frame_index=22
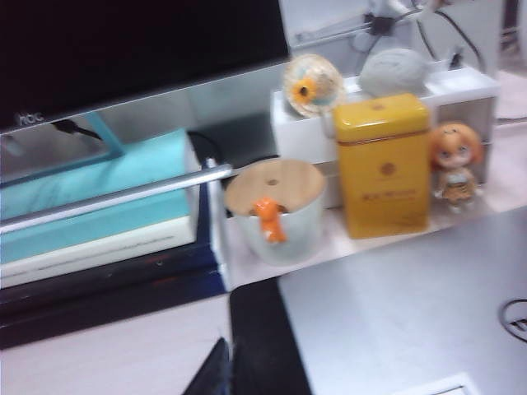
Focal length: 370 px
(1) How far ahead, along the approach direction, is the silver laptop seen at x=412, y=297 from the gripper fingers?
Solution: 156 millimetres from the fingertips.
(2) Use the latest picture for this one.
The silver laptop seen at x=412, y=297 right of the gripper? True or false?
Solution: True
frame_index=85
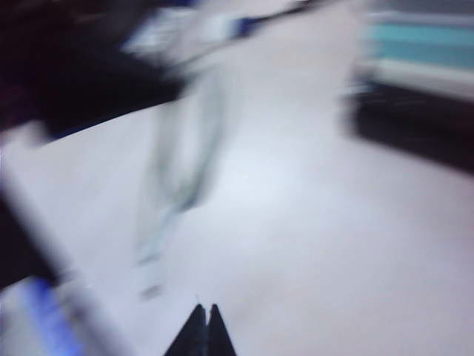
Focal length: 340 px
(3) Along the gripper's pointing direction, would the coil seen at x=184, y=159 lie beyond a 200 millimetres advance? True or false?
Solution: True
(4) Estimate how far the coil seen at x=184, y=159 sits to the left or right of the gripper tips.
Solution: Looks like 76 millimetres left.
